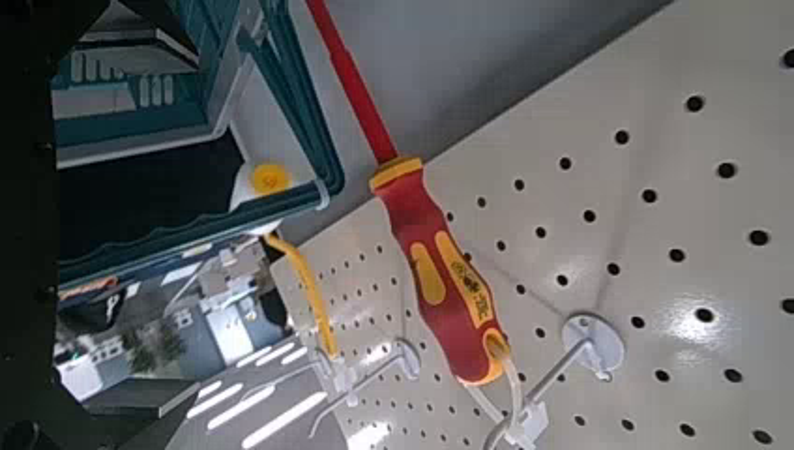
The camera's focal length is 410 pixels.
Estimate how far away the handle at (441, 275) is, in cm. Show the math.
True size: about 9.6 cm
Edges: (386, 164), (493, 378)
Size in pixels = sqrt((493 - 386)^2 + (378 - 164)^2) = 239 px
Distance from the camera = focal length * true size / size in pixels = 410 * 9.6 / 239 = 16.5 cm
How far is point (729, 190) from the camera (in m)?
0.158
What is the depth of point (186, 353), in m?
4.981
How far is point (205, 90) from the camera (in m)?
0.322
